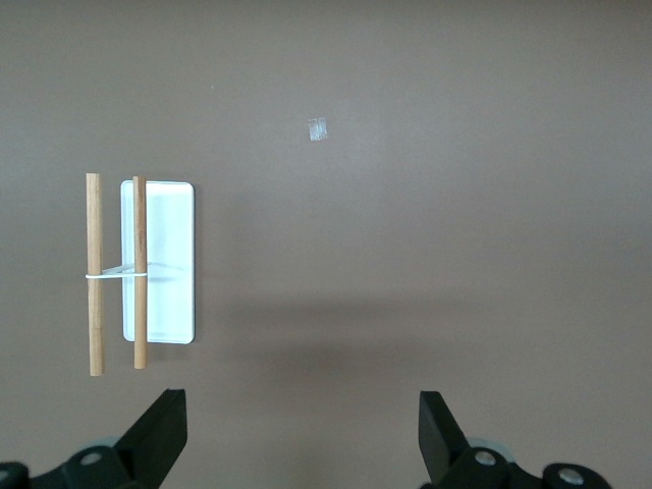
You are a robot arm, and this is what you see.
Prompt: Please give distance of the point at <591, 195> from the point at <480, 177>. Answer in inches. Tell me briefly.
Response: Measured in 3D, the distance from the point at <591, 195> to the point at <480, 177> is 6.3 in.

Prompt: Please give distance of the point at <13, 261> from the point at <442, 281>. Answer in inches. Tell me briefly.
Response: Measured in 3D, the distance from the point at <13, 261> to the point at <442, 281> is 25.5 in.

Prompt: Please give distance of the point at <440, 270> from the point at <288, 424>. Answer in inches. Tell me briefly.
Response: Measured in 3D, the distance from the point at <440, 270> to the point at <288, 424> is 13.0 in.

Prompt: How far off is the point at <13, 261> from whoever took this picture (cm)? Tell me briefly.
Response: The estimated depth of the point at <13, 261> from the camera is 59.7 cm.

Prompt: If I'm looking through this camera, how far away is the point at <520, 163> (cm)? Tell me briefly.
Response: The point at <520, 163> sits 55.4 cm from the camera.

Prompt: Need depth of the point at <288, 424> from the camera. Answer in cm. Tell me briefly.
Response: From where the picture was taken, the point at <288, 424> is about 60.8 cm away.

